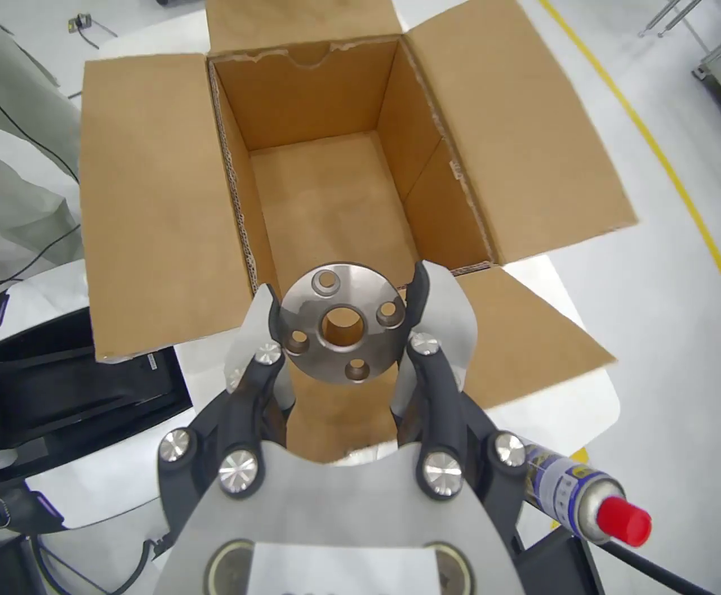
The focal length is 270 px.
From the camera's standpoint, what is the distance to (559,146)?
0.236m

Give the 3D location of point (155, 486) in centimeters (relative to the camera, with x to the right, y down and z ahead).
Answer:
(-41.5, 41.9, 53.7)

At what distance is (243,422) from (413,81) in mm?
380

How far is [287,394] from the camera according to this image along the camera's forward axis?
0.092m

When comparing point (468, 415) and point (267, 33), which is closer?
point (468, 415)

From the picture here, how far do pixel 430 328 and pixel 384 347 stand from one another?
0.082 feet

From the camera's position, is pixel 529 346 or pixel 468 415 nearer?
pixel 468 415

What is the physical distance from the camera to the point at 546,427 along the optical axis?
1.262ft

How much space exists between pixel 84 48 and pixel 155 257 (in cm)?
169.6

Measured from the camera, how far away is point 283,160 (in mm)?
423

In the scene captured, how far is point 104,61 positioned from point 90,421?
2.256 feet

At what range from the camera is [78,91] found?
993 mm

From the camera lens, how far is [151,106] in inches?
9.50

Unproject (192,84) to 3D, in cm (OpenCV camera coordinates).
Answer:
(-16.1, -20.8, 25.8)

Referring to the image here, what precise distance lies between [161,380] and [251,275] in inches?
24.48

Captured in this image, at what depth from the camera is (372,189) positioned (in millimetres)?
427

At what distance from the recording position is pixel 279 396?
0.088 m

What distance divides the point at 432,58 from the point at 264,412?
38.1cm

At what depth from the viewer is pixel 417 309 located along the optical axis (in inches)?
3.89

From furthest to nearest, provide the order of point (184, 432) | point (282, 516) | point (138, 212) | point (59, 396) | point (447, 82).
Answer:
point (59, 396), point (447, 82), point (138, 212), point (184, 432), point (282, 516)

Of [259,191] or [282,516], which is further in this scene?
[259,191]

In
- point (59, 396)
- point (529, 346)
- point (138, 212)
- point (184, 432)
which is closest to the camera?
point (184, 432)

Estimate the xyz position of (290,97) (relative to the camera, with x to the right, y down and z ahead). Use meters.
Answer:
(-0.080, -0.257, 0.348)
